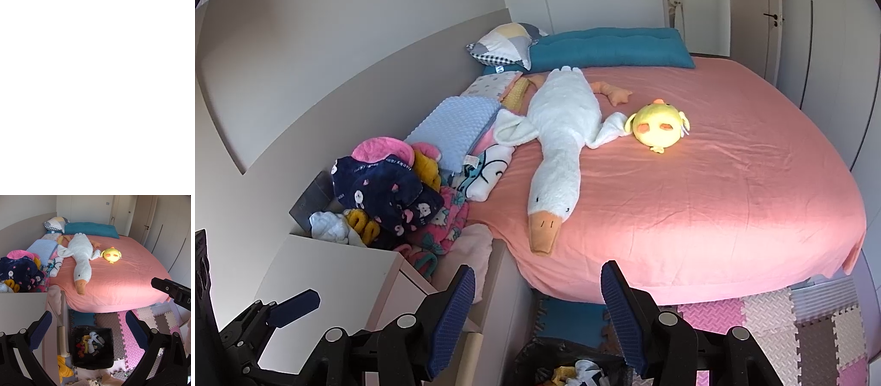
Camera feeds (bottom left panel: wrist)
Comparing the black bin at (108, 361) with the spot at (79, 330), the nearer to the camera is the black bin at (108, 361).
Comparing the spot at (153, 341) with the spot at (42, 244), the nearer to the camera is the spot at (153, 341).
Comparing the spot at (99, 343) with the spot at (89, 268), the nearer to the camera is the spot at (89, 268).
